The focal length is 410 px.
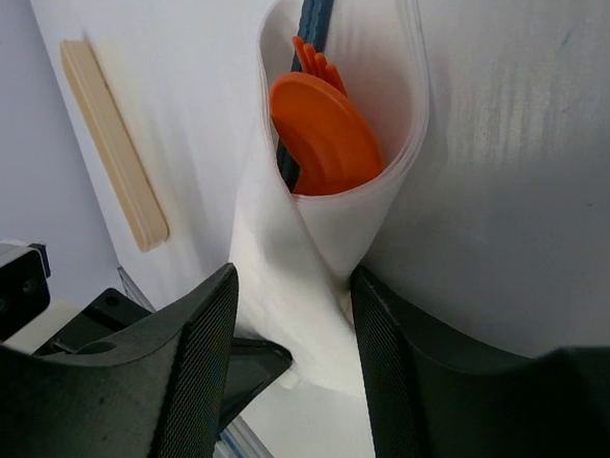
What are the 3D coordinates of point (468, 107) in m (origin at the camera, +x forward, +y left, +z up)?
(0.094, -0.038, 0.028)

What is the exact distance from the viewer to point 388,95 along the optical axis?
0.111 meters

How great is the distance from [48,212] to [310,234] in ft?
2.228

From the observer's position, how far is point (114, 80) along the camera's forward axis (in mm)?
335

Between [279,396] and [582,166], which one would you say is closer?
[582,166]

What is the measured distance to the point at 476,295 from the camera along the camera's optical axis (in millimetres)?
110

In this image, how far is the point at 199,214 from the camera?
273mm

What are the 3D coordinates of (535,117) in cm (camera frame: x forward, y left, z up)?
(8.3, -4.7, 2.3)

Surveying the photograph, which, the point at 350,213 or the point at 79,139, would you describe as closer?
the point at 350,213

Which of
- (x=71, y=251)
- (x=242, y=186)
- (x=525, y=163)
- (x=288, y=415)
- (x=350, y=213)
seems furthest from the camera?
(x=71, y=251)

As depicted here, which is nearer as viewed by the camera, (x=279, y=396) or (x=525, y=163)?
(x=525, y=163)

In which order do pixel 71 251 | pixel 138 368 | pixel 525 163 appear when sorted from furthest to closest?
pixel 71 251
pixel 525 163
pixel 138 368

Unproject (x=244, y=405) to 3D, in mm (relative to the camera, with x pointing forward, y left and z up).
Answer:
(224, 34, -98)

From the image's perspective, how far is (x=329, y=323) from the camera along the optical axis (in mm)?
155

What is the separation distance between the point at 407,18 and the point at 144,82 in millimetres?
227

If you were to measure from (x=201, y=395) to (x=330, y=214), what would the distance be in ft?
0.189

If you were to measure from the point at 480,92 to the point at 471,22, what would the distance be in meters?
0.015

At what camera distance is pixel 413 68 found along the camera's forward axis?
0.334 ft

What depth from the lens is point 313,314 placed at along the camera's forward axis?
15.6cm

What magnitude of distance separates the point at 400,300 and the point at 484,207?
3.2 centimetres

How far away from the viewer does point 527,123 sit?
84 mm

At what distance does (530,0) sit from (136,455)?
0.107 meters

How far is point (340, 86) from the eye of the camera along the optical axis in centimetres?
11.4
